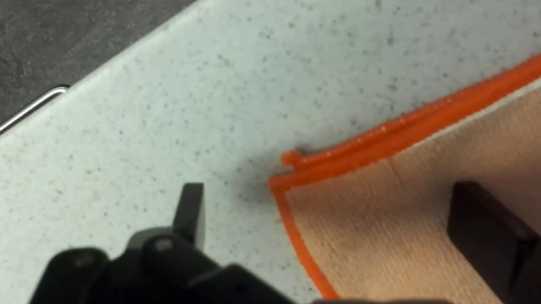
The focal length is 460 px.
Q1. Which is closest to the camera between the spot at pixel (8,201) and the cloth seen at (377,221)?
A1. Looks like the cloth seen at (377,221).

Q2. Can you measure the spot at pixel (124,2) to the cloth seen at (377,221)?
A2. Somewhere around 107.9 cm.

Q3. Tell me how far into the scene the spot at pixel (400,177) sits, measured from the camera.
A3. Estimated at 16.4 cm.

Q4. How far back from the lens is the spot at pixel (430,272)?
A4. It's about 17.7 cm away.

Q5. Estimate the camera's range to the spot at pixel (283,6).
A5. Roughly 15.2 cm.

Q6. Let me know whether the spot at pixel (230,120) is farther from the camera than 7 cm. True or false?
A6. true

